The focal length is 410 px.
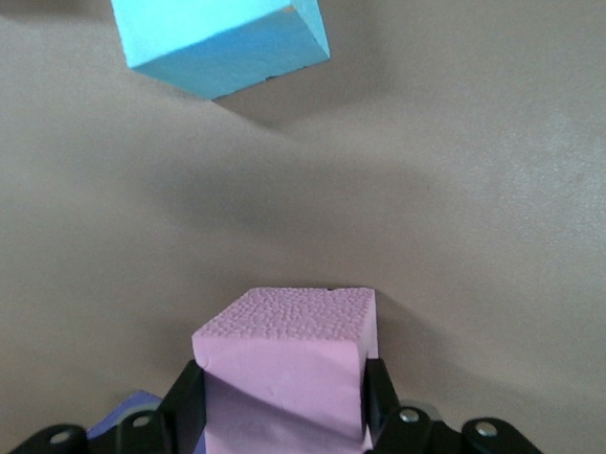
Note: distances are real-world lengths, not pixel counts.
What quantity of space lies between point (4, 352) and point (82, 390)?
5.7 centimetres

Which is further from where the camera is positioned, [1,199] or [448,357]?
[1,199]

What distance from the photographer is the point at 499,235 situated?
0.168 meters

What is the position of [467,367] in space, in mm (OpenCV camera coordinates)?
(73, 63, 178)

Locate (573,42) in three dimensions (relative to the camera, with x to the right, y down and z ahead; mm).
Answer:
(105, -72, 153)

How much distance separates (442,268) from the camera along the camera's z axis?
17.6 centimetres

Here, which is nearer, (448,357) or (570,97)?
(570,97)

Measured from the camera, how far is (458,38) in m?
0.164

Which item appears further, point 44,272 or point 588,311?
point 44,272

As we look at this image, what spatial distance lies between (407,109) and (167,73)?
3.84 inches

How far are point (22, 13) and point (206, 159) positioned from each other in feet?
0.429

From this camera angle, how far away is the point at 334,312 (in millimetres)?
158

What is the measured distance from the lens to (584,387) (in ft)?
0.545

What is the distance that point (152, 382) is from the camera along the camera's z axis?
0.222m

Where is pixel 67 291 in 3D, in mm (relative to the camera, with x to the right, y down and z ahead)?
(-132, 36, 229)

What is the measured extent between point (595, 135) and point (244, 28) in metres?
0.139

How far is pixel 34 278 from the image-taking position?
0.769 ft

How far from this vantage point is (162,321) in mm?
216

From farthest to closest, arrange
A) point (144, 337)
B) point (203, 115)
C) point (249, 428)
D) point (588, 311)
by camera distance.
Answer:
point (144, 337), point (203, 115), point (588, 311), point (249, 428)

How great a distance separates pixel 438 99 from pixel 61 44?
7.59 inches

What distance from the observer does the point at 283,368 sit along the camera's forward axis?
0.445ft

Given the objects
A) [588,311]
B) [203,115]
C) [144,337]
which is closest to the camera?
[588,311]
